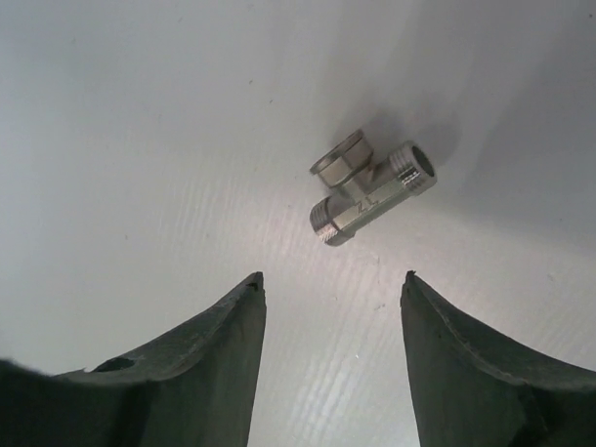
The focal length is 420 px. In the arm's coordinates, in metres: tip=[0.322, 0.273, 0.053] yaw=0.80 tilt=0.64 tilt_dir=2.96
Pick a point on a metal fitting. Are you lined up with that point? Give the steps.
Metal fitting: pixel (370, 185)
Going straight down, the gripper lands at: (372, 238)
Offset right in the picture ≈ 0.003 m
Offset up in the picture ≈ 0.028 m
Picture right, in the arm's axes = (cos(yaw), sin(yaw)) = (cos(0.80), sin(0.80)) = (0.697, 0.717)
Picture up, in the arm's axes = (-sin(yaw), cos(yaw)) = (-0.717, 0.697)
Move = offset right × picture right + offset up × picture up = 0.003 × (0.697, 0.717) + 0.028 × (-0.717, 0.697) = (-0.018, 0.022) m
Goal = tip + move = (0.322, 0.273) + (-0.018, 0.022) = (0.304, 0.295) m
Distance to move = √((-0.018)² + 0.022²) = 0.028 m
Lined up (within 0.02 m)? 0.028 ≥ 0.02, so no
